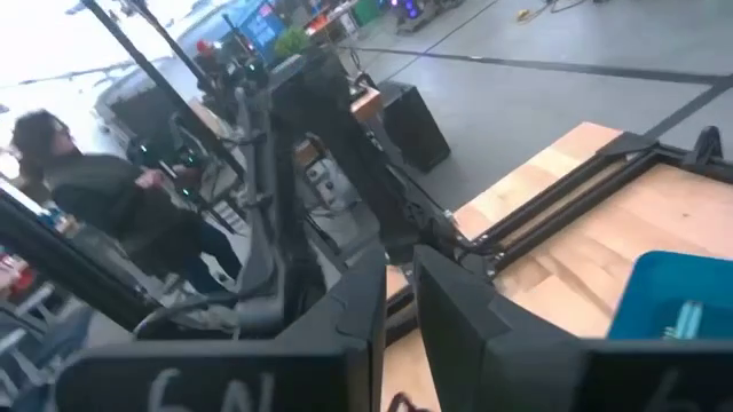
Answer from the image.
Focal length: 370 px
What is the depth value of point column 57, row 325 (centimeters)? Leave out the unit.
304.2
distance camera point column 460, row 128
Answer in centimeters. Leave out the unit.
292.4
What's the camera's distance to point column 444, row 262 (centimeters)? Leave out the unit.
9.2
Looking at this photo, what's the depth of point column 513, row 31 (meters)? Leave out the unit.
3.839
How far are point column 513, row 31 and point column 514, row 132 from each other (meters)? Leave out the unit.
1.996
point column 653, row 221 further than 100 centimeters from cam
no
